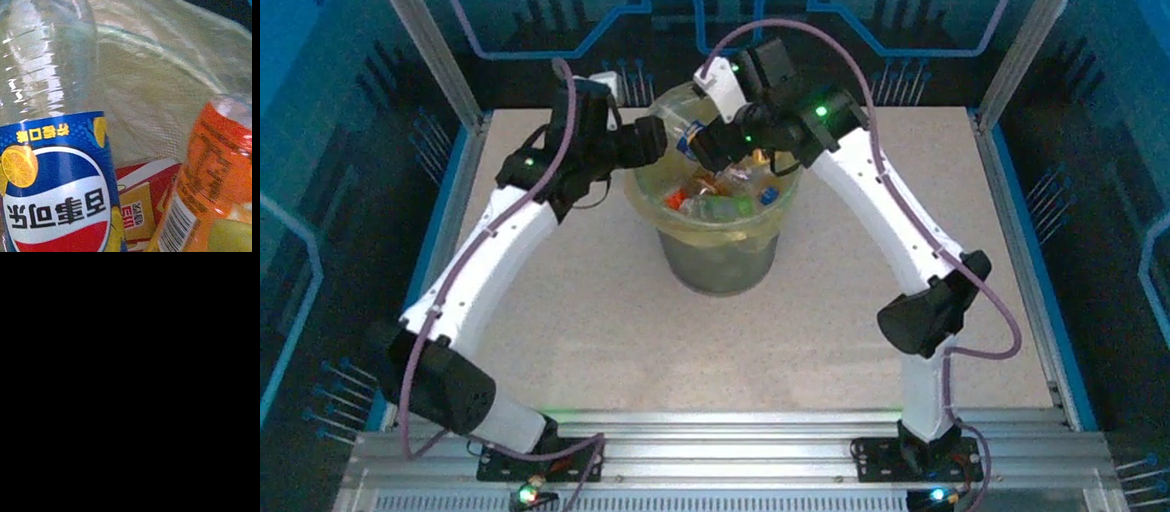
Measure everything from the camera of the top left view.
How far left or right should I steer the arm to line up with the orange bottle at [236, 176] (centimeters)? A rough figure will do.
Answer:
5 centimeters right
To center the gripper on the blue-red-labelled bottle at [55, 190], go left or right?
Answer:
left
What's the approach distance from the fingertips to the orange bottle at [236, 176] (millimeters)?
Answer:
23 millimeters
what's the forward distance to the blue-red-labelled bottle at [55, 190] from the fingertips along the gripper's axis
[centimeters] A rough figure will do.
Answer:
3 centimeters
